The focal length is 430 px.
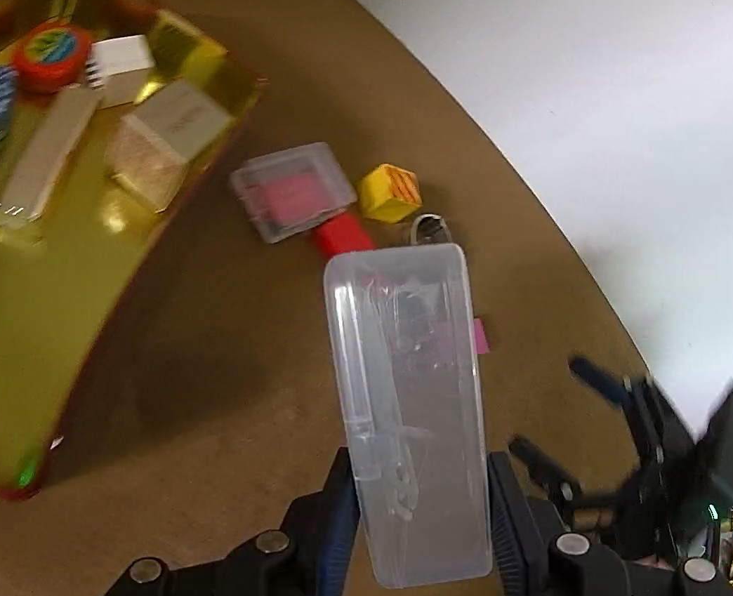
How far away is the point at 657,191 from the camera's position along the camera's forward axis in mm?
450

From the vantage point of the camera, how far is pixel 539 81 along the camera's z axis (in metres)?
0.426

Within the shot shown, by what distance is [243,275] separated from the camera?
0.263 m

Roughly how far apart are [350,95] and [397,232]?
155mm

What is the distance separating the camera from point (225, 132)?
0.212 meters

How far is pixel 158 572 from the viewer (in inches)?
2.50

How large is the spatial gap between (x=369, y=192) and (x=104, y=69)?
8.33 inches

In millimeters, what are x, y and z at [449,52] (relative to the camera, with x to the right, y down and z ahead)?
(88, -294, 448)

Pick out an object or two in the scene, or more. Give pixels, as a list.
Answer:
- clear plastic box [408, 408]

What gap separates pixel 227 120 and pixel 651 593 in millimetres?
252

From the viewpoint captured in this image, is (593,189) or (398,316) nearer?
(398,316)

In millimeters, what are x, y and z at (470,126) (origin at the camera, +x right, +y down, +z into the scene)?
(126, -220, 510)

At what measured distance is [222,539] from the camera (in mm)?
204

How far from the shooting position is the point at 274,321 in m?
0.269

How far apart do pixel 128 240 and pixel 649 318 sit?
2.339 ft

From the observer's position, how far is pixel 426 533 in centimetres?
9.8

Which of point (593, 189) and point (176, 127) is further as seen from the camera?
point (593, 189)
